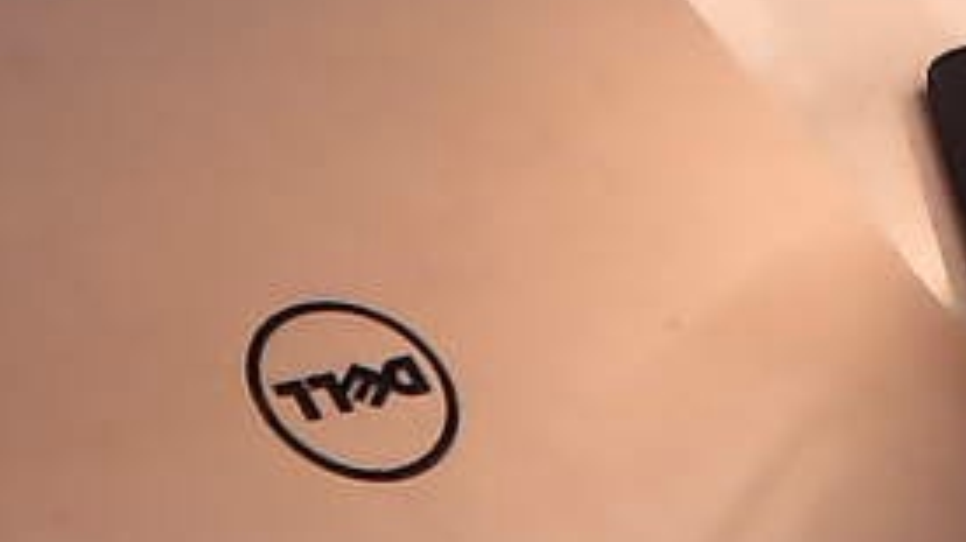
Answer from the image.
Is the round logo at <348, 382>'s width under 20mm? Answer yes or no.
No
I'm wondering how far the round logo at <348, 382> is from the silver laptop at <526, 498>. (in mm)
38mm
